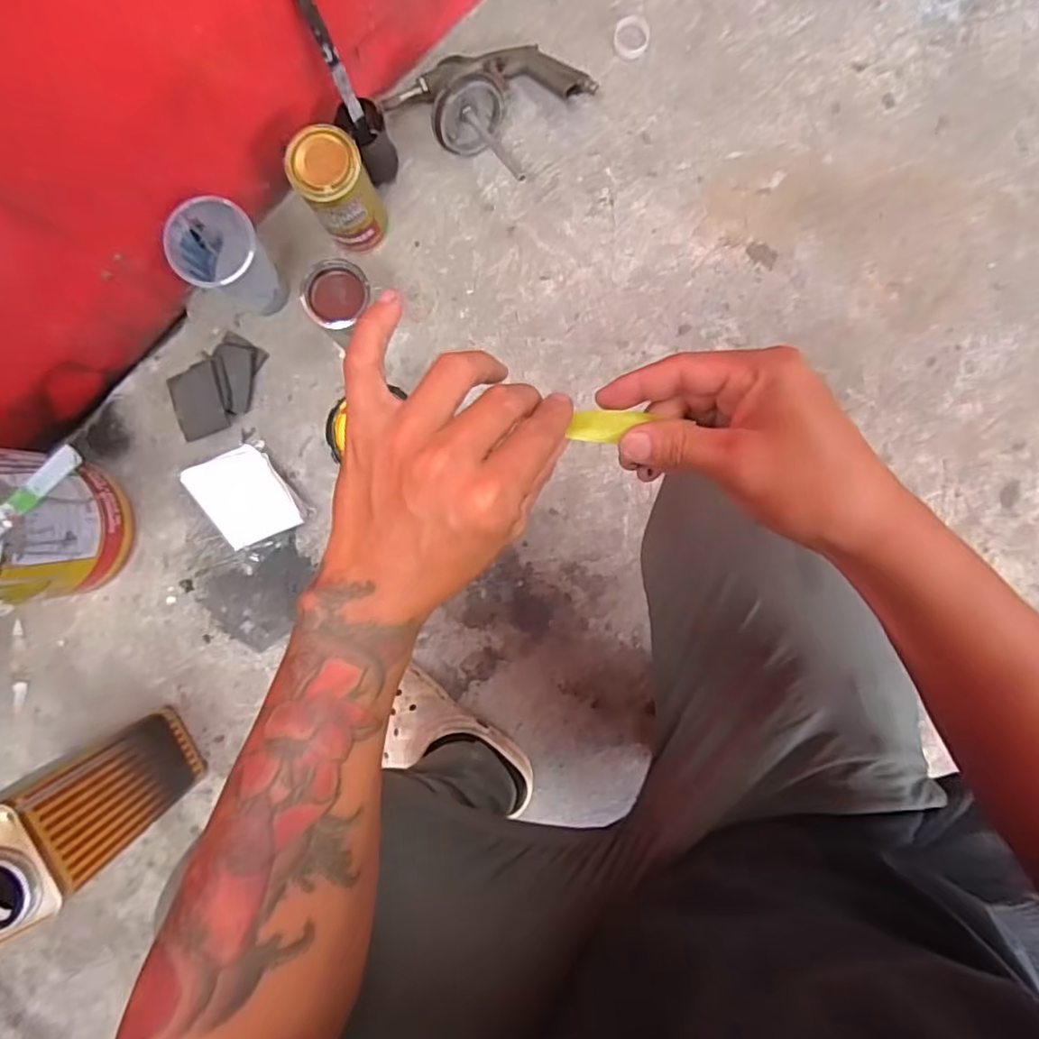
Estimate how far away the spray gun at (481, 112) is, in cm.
69.3
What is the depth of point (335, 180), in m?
0.63
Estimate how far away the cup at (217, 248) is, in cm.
67.1
